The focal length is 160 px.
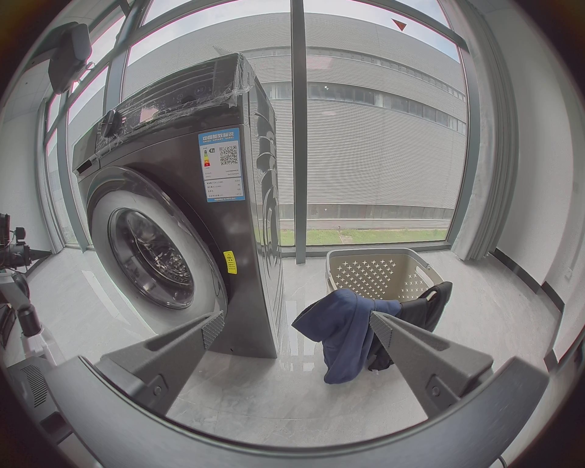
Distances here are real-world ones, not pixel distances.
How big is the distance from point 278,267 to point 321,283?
43.7 centimetres

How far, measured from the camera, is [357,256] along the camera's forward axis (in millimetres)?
570

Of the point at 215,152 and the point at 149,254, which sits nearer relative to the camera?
the point at 215,152

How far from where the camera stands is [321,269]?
1.009 m

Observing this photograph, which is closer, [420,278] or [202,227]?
[202,227]

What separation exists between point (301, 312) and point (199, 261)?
285 millimetres

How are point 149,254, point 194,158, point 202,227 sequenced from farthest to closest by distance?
point 149,254 > point 202,227 > point 194,158

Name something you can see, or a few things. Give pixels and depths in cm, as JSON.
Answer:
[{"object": "black garment", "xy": [427, 308], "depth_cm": 34.3}]

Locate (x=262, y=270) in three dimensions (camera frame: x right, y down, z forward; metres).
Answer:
(-0.062, 0.076, 0.322)

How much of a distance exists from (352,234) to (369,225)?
0.493 feet

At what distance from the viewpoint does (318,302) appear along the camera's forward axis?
0.372 m

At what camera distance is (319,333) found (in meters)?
0.377

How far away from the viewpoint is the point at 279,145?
84.5 centimetres

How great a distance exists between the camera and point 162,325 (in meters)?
0.453

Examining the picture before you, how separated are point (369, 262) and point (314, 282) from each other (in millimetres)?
404

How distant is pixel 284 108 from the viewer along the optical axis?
74.5 cm

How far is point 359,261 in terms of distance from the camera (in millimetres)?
579

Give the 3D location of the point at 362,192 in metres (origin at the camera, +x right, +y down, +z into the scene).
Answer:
(0.472, -0.282, 1.015)
